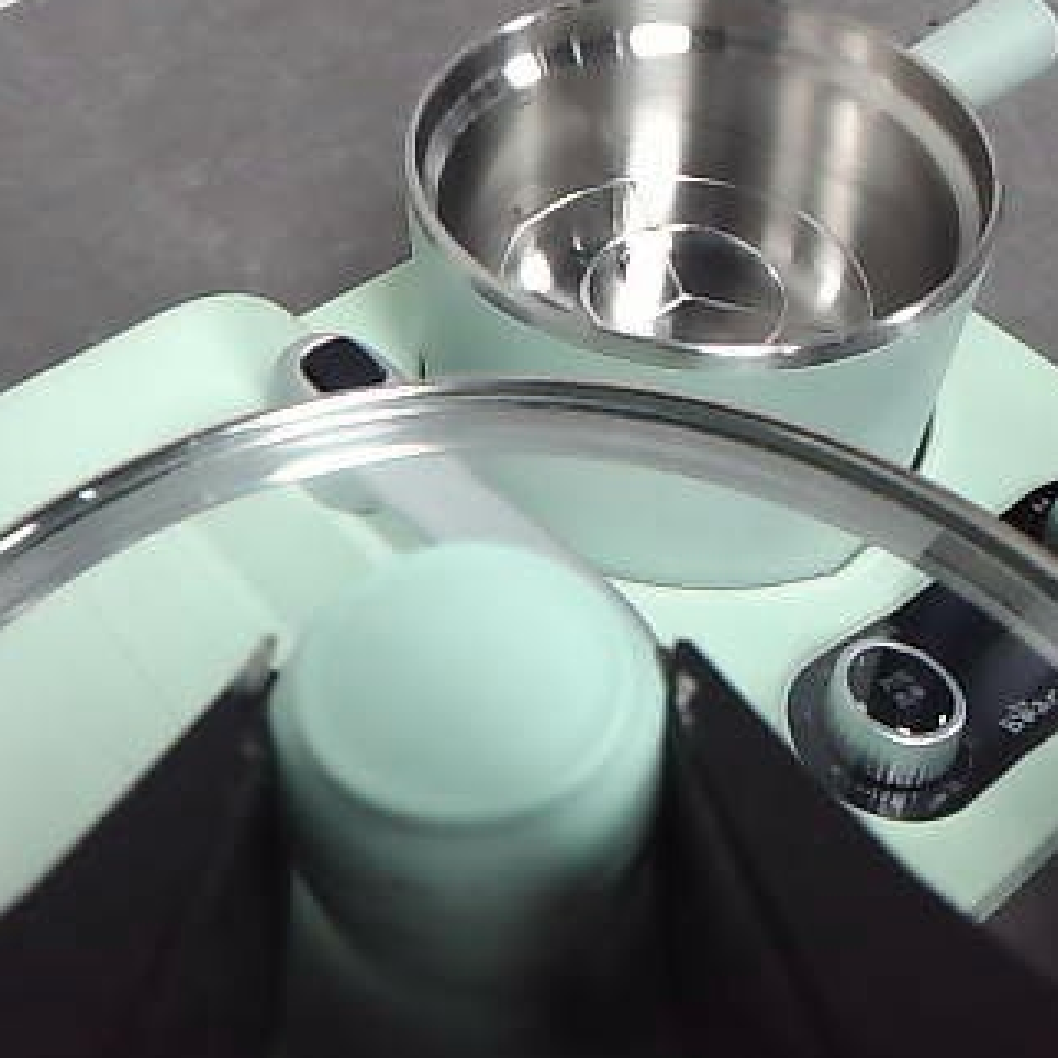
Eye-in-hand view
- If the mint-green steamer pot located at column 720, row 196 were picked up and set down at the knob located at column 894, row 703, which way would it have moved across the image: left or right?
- right
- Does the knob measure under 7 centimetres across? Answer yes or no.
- yes
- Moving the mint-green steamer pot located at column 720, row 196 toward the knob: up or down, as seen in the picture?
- down
